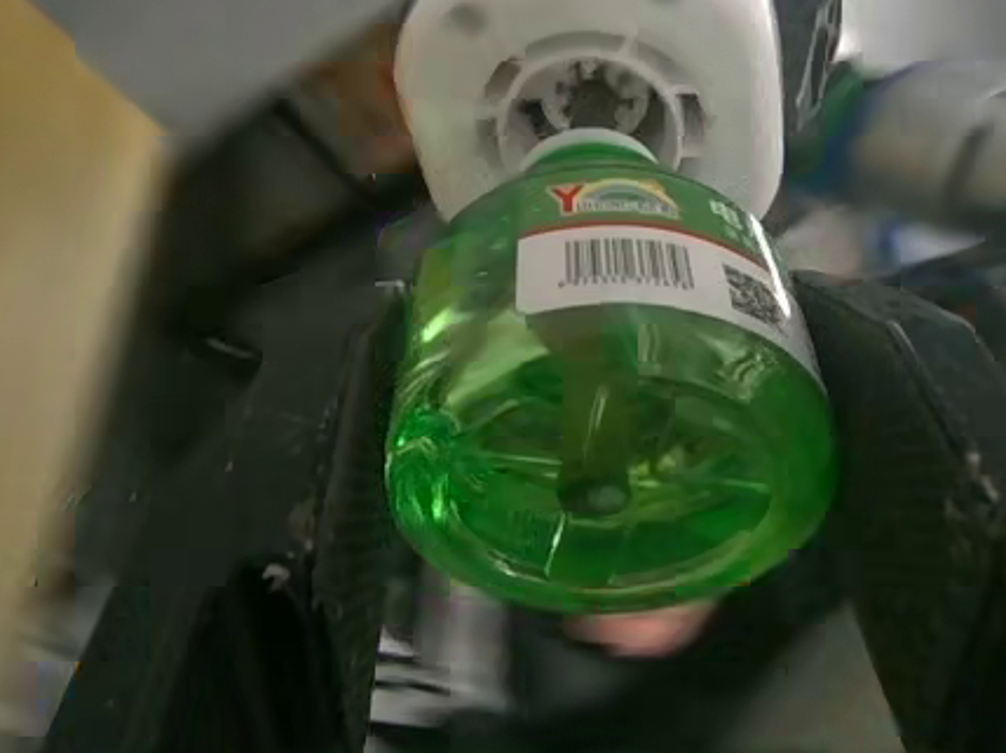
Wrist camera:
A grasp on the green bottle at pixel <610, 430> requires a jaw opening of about 1.5 in.
